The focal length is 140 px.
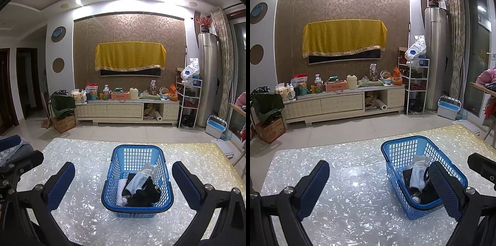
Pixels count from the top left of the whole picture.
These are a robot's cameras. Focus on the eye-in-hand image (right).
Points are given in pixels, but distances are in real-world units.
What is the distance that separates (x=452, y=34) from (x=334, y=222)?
2.487 metres

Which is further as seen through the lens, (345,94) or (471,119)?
(471,119)

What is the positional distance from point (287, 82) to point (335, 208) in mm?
1953

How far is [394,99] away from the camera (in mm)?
1908

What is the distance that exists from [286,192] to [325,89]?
169.2 cm

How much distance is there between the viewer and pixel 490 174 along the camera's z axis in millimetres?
83

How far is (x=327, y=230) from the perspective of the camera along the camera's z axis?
0.952ft

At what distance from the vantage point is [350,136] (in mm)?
1502

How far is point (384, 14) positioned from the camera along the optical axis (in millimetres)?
1590

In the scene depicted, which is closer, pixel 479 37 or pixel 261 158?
pixel 261 158

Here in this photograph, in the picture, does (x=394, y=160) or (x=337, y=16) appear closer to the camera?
(x=394, y=160)

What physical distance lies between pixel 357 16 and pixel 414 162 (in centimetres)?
200.0

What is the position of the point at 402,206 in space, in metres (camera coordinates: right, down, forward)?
(0.087, 0.254, 0.358)

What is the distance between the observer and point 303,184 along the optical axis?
7.6 centimetres

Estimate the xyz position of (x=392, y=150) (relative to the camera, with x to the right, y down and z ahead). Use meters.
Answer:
(0.067, 0.096, 0.472)

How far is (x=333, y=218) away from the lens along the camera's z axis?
0.331m

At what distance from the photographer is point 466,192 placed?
62 mm
